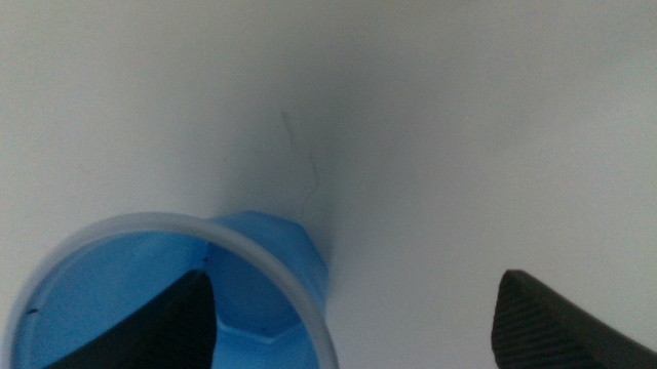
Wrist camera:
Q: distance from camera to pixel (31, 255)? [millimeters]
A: 185 millimeters
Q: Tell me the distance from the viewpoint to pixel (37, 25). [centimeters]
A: 17.3 centimeters
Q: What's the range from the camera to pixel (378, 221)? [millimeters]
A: 168 millimeters
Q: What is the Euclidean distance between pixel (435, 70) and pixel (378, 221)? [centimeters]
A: 5.7 centimeters
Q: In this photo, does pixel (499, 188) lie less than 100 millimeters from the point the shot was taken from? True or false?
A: false
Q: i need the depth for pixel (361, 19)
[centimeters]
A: 16.1 centimeters
